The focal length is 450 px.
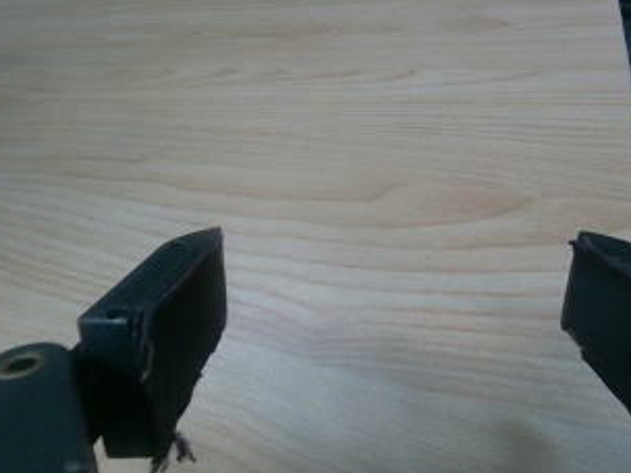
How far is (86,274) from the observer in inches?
7.39

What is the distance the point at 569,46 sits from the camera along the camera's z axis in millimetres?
236

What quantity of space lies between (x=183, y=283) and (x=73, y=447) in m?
0.034

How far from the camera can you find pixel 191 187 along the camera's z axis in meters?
0.215

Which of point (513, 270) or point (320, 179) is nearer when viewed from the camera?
point (513, 270)

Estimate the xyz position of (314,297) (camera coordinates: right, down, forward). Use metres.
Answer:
(0.000, 0.021, 0.155)

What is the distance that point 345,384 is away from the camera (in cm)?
13.0

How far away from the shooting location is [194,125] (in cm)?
25.7

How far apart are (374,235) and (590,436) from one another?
0.093 m

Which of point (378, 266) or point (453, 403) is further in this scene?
point (378, 266)

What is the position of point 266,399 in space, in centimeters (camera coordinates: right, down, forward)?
(-1.4, 4.8, 13.3)

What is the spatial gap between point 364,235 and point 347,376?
0.188 feet

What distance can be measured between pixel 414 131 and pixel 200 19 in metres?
0.257

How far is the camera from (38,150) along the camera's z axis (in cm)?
27.2

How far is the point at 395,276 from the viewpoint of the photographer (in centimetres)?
15.4

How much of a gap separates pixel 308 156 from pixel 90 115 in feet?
0.535

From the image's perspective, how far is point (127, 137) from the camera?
26.2cm

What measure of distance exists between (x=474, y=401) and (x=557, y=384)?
0.023m

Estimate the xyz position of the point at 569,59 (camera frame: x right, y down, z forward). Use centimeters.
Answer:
(13.5, -9.4, 22.8)

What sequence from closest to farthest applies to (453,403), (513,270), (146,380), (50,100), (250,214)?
(146,380), (453,403), (513,270), (250,214), (50,100)

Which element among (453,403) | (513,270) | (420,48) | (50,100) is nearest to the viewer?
(453,403)

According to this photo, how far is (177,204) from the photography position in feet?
0.684

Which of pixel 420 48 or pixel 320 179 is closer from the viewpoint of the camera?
pixel 320 179
